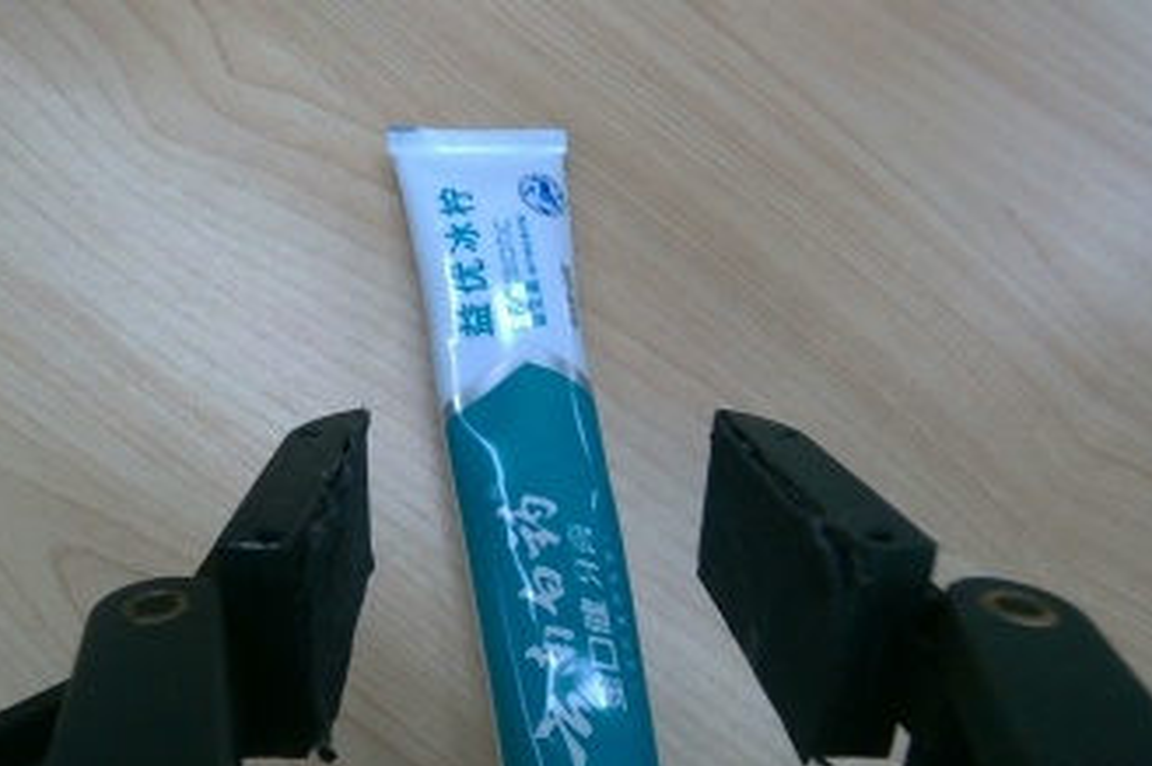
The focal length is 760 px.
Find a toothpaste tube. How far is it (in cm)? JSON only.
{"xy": [477, 176], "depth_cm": 18.4}
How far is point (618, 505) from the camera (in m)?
0.183
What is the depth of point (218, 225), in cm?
18.9
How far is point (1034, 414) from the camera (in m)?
0.200
